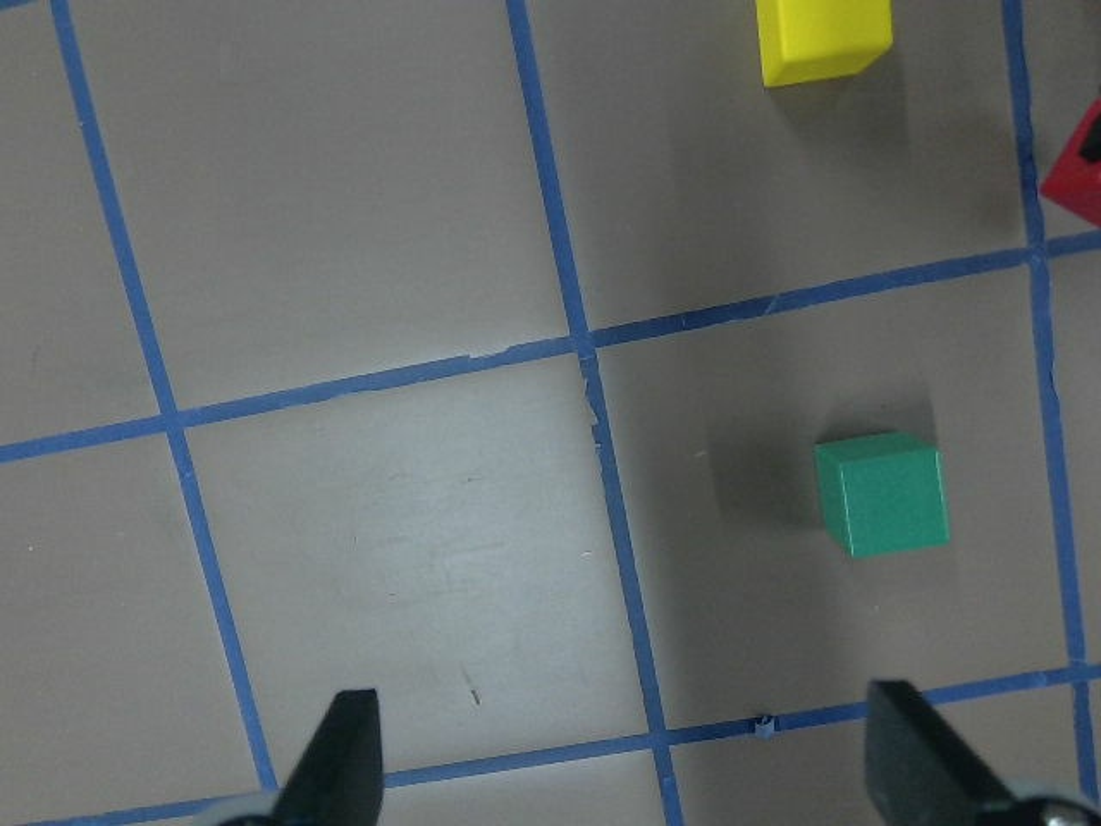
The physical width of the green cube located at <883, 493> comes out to 6.0 cm.
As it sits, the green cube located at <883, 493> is 4.9 cm tall.
